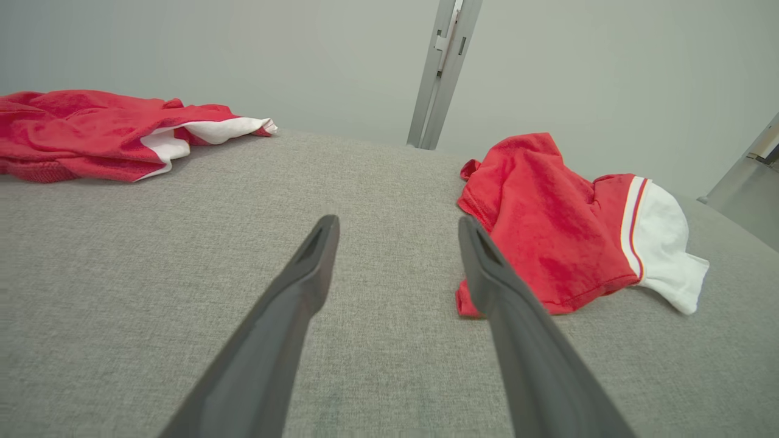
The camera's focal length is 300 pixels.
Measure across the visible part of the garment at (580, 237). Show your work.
Physical size ≈ 25.0 cm
Edge pixels: (465, 185), (700, 291)
Size in pixels = sqrt((700 - 465)^2 + (291 - 185)^2) = 258 px
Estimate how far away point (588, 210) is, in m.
0.257
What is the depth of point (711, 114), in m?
0.745
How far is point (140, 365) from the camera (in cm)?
14.8
